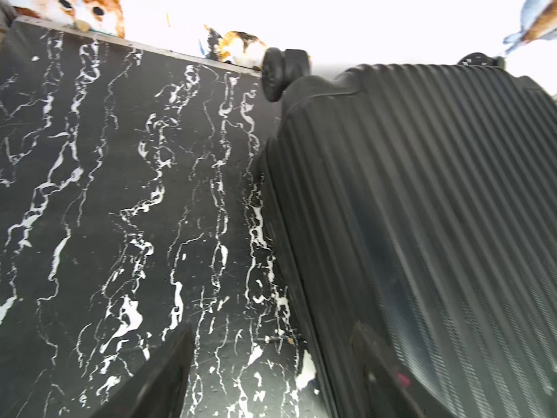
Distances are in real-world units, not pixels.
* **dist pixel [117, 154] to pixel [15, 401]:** 28 centimeters
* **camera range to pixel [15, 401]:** 23 centimeters
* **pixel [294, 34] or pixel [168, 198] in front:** pixel [168, 198]
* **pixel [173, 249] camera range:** 32 centimeters
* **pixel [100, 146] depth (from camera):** 33 centimeters
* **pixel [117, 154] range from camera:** 34 centimeters
